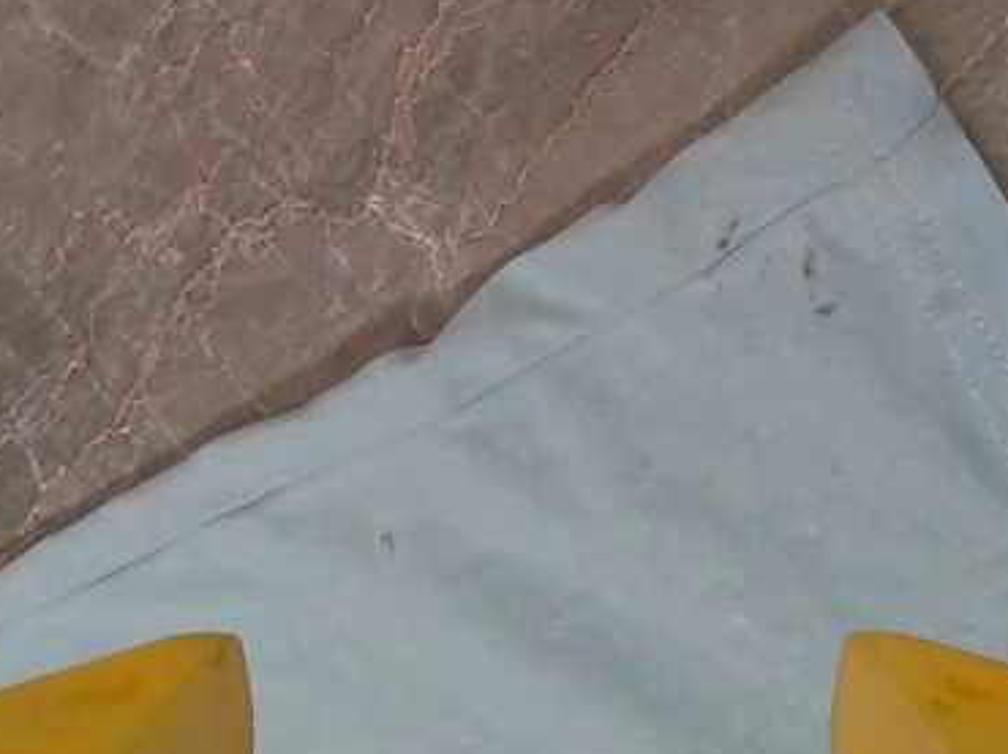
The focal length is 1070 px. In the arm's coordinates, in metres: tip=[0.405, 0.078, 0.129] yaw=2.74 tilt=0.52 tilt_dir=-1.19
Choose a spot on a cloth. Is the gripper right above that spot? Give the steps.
Cloth: pixel (546, 575)
Going straight down, the gripper lands at: (765, 424)
Gap right in the image ≈ -0.043 m
Gap up in the image ≈ -0.035 m
Image right, in the arm's axes = (cos(yaw), sin(yaw)) = (cos(2.74), sin(2.74)) = (-0.920, 0.391)
Image up, in the arm's axes = (-sin(yaw), cos(yaw)) = (-0.391, -0.920)
Move = gap right · image right + gap up · image up = -0.043 · (-0.920, 0.391) + (-0.035) · (-0.391, -0.920) = (0.053, 0.015) m
New position = tip + move = (0.405, 0.078) + (0.053, 0.015) = (0.458, 0.093) m
Distance to move = √(0.053² + 0.015²) = 0.055 m
Lined up (within 0.02 m)? 0.055 ≥ 0.02, so no
